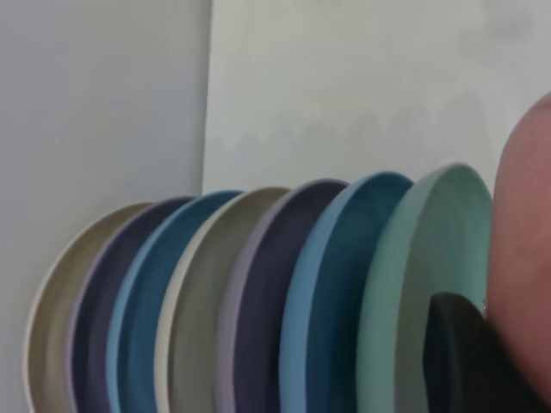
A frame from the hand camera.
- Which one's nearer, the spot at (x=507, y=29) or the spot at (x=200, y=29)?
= spot at (x=507, y=29)
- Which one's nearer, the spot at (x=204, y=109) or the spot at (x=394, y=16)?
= spot at (x=394, y=16)
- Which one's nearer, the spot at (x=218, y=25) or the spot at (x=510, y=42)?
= spot at (x=510, y=42)
